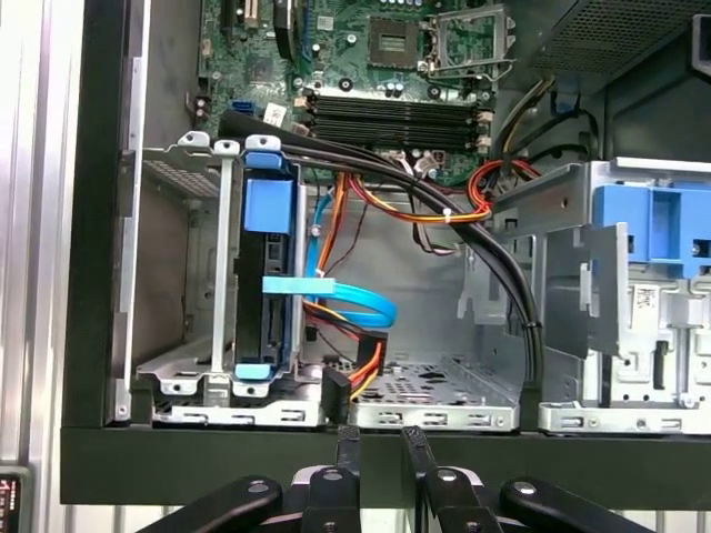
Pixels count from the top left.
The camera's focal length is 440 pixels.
[INFO] distance camera to the disk at (249, 305) (cm): 22.0
[INFO] camera depth of pixel (451, 340) (cm): 38.3
[INFO] real distance the disk at (249, 305) to pixel (451, 340) (cm): 21.7
[INFO] pixel (194, 263) to pixel (144, 404) dist (cm): 17.8
[INFO] measured depth of pixel (562, 24) (cm): 28.4
[INFO] range delta pixel (194, 263) minus pixel (144, 404) (cm): 16.1
[INFO] camera range to pixel (212, 153) (cm): 22.2
[INFO] farther item, pixel (504, 317) vs pixel (461, 329): pixel (461, 329)
